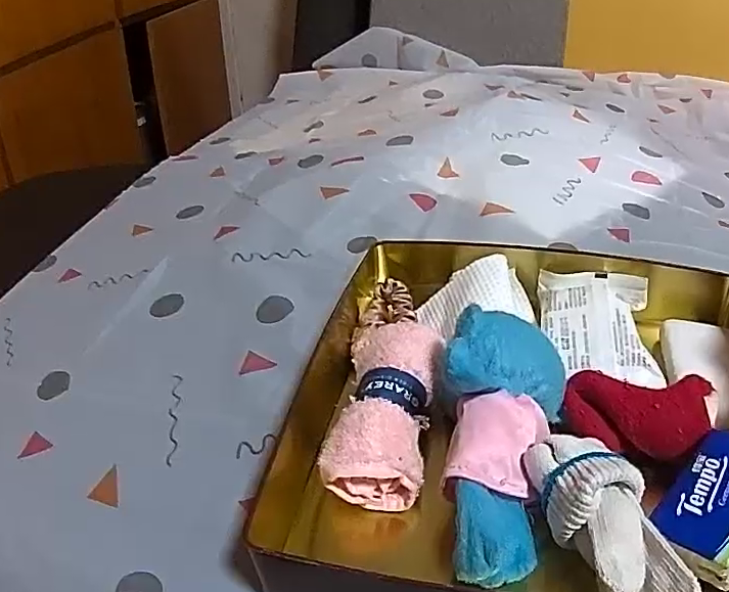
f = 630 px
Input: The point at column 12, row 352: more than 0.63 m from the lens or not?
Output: No
